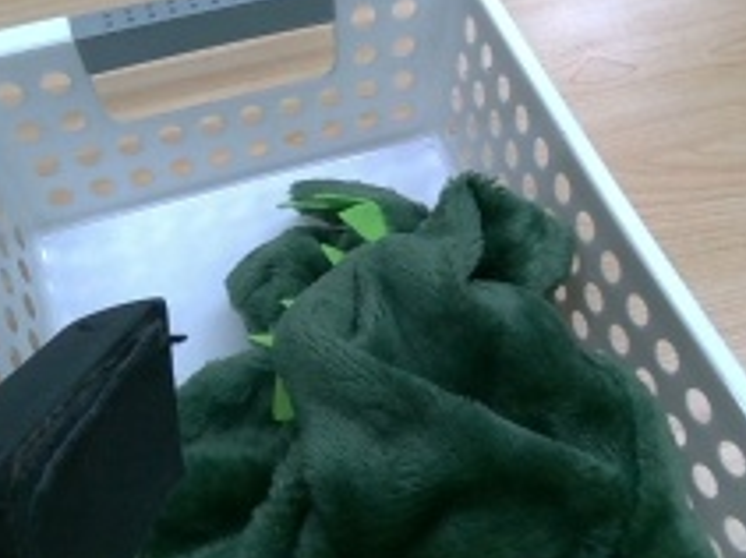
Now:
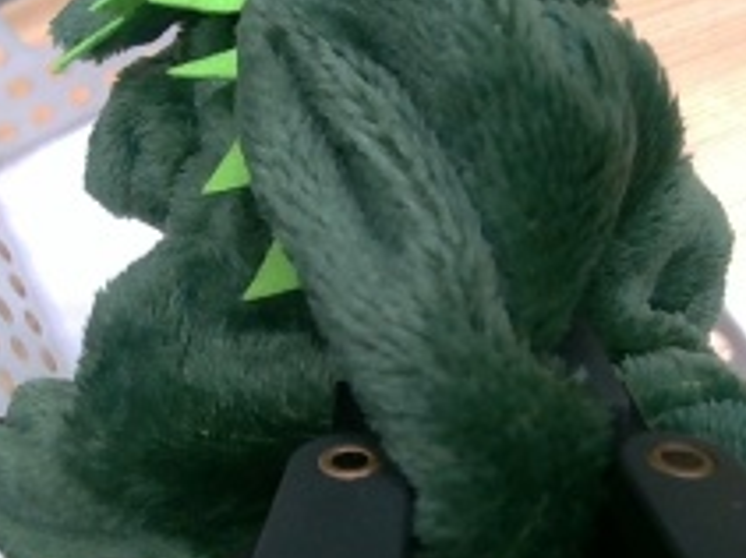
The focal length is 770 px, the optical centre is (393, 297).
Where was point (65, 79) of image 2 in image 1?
[135, 160]
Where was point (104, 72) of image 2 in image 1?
[169, 162]
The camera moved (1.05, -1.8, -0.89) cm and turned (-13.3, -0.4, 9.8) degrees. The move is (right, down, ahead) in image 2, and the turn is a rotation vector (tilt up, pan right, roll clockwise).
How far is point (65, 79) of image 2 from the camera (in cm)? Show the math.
In image 1: (135, 160)
Lens distortion: small
Corrected for the turn = (135, 160) rotated by (13.3, 0.4, -9.8) degrees = (88, 16)
Disparity in y = 16 - 79 = -63 px
Pixels from centre = 16 - 297 = -281 px
Depth = (focal length × move down - pixels from centre × move ahead) / disparity = (770 × (-1.8) - (-281) × (-0.89)) / (-63) = (-1386 - 250.09) / (-63) = -1636.09 / (-63) = 26.0 cm
